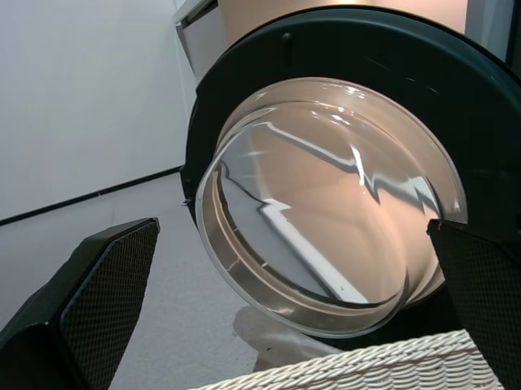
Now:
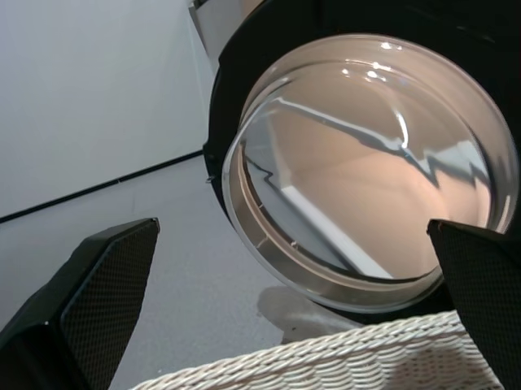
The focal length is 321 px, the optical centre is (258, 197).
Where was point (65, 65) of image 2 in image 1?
[49, 77]
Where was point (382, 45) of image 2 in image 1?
[344, 89]
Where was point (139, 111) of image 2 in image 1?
[123, 125]
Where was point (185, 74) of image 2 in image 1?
[170, 91]
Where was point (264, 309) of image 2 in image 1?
[240, 328]
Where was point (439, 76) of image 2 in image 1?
[394, 120]
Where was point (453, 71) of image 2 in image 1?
[407, 116]
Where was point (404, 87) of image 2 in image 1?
[364, 128]
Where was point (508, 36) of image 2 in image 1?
[450, 90]
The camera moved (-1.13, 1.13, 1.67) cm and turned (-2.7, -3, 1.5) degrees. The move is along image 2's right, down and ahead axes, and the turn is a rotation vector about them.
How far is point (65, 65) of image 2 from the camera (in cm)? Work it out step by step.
Same point in image 1: (49, 77)
Lens distortion: small
With the camera's turn undone = (49, 77) rotated by (2.7, 3, -1.5) degrees = (65, 69)
Shift in y = 69 − 65 = 4 px, too small to triangulate
Estimated depth ≈ 137.5 cm
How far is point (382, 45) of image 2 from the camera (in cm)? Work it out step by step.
Same point in image 1: (344, 89)
Lens distortion: small
With the camera's turn undone = (344, 89) rotated by (2.7, 3, -1.5) degrees = (361, 68)
Shift in y = 68 − 45 = 23 px
Pixels from centre = 68 − 197 = -129 px
Depth = (focal length × move down − pixels from centre × move ahead) / shift = (321 × 1.13 − (-129) × 1.67) / 23 = (362.73 − (-215.43)) / 23 = 578.16 / 23 = 25.1 cm
